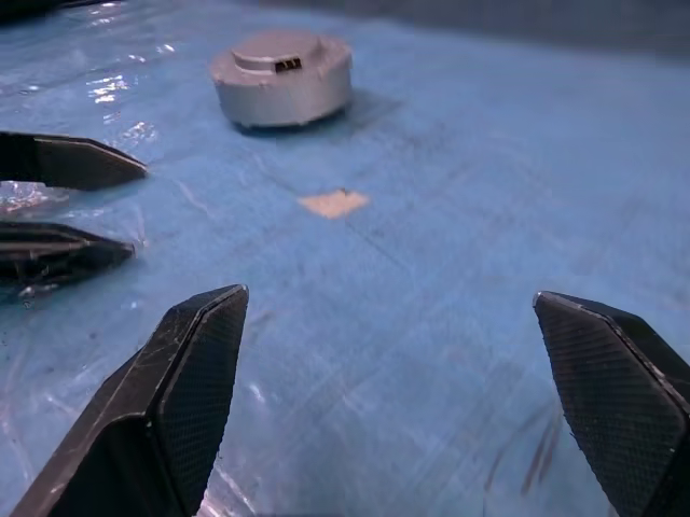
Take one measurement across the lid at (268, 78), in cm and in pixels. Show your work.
Actual size ≈ 8.8 cm
Opposite edges: (214, 81), (349, 76)
Size in the image = √((349 − 214)² + (81 − 76)²) = 135 px
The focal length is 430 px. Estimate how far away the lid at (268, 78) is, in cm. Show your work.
Distance = focal length × actual size ÷ size in the image = 430 × 8.8 ÷ 135 = 28.0 cm
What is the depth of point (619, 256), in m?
0.171
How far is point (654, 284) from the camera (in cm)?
15.9
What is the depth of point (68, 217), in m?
0.226
